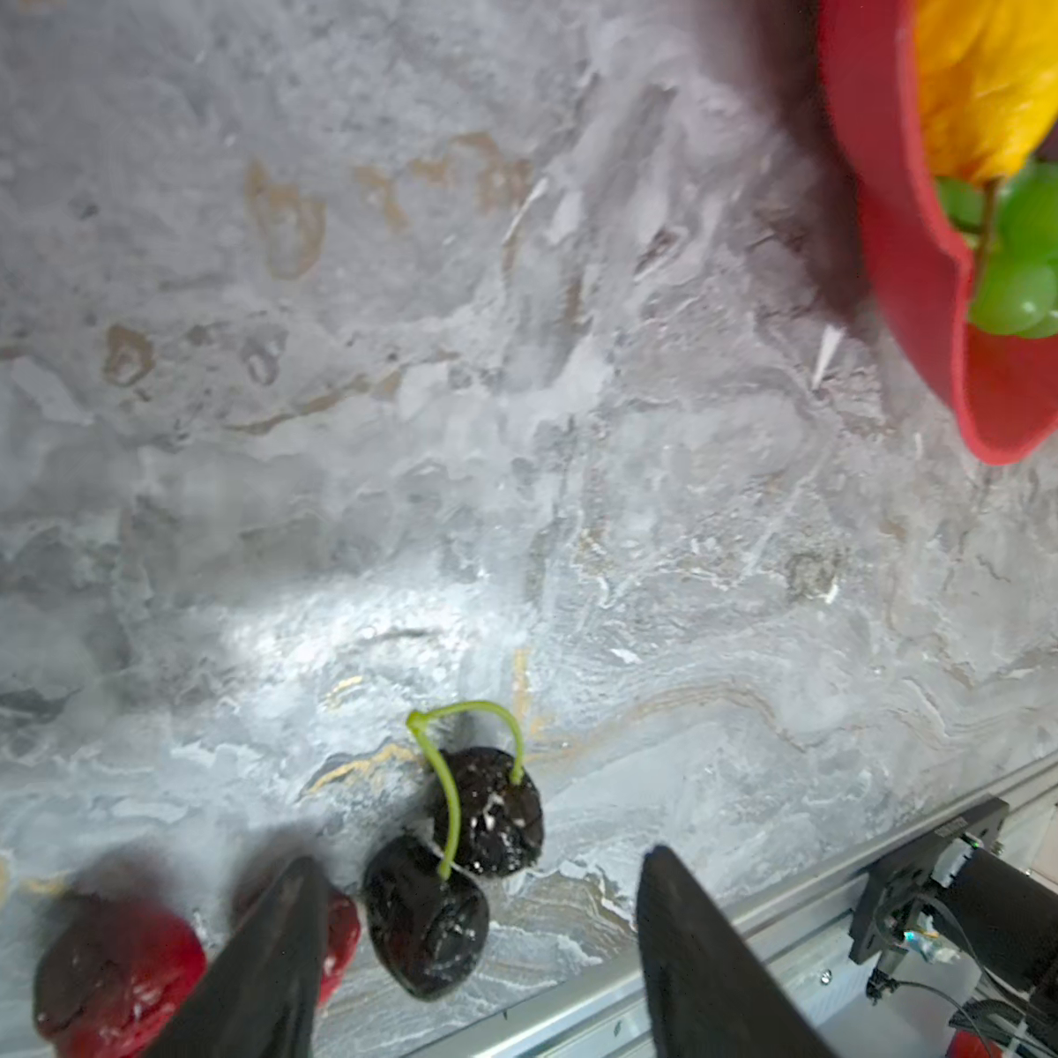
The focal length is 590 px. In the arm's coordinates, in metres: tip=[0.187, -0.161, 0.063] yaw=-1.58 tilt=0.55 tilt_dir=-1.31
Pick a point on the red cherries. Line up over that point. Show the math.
Red cherries: pixel (119, 971)
Spot straight below the gripper: (354, 712)
Gap right in the image ≈ -0.053 m
Gap up in the image ≈ -0.024 m
Image right, in the arm's axes = (cos(yaw), sin(yaw)) = (cos(-1.58), sin(-1.58)) = (-0.009, -1.000)
Image up, in the arm's axes = (-sin(yaw), cos(yaw)) = (1.000, -0.009)
Move = gap right × image right + gap up × image up = -0.053 × (-0.009, -1.000) + (-0.024) × (1.000, -0.009) = (-0.024, 0.053) m
Target = tip + move = (0.187, -0.161) + (-0.024, 0.053) = (0.163, -0.108) m
Distance to move = √((-0.024)² + 0.053²) = 0.058 m
Lined up already (within 0.02 m)? 0.058 ≥ 0.02, so no
